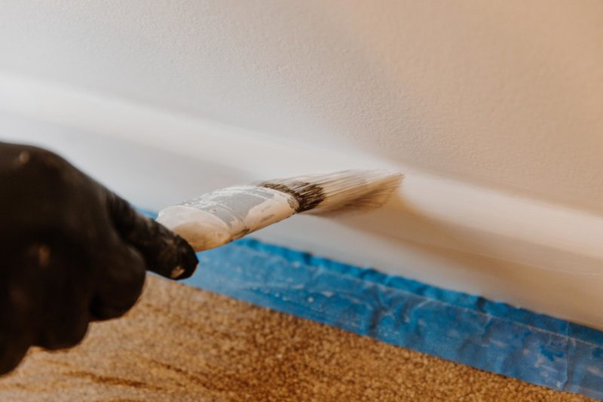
length the brush bristles please
Use cm.
close to 7.5 centimetres

Calculate the distance from the brush bristles at pixel (339, 190) to the paint brush at pixel (274, 204). Use cm.
Around 4.7 centimetres, point to point.

